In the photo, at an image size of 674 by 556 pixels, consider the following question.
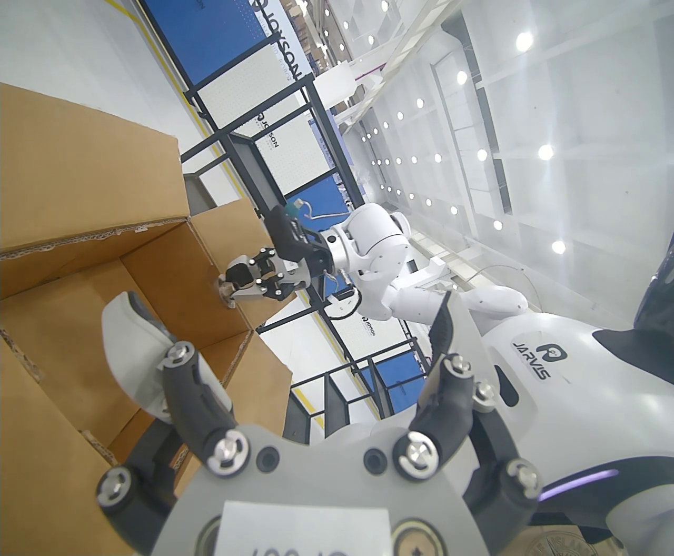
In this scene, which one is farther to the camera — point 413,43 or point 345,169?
point 413,43

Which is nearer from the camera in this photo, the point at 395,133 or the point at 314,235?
the point at 314,235

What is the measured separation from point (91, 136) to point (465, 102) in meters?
6.214

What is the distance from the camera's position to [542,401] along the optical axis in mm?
298

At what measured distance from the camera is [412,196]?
6.973m

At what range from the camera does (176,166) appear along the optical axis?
36.9 centimetres

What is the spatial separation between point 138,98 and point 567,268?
6.772m

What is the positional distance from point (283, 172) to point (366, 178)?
14.945ft

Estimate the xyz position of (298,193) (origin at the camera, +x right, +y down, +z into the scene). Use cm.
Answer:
(-28.5, -106.3, 300.7)

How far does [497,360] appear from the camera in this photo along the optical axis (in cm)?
37.7

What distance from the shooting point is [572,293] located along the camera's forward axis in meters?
4.655

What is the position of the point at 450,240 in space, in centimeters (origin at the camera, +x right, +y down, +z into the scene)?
(340.6, -111.8, 662.6)

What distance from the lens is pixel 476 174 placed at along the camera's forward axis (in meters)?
5.217

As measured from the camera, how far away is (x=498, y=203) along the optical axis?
517.4 centimetres

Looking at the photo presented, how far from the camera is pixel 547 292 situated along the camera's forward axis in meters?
4.893

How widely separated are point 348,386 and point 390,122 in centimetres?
639.8

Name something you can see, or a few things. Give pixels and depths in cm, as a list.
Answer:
- hub (227, 290): 37.8 cm
- box (79, 179): 21.6 cm

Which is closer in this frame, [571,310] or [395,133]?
[571,310]
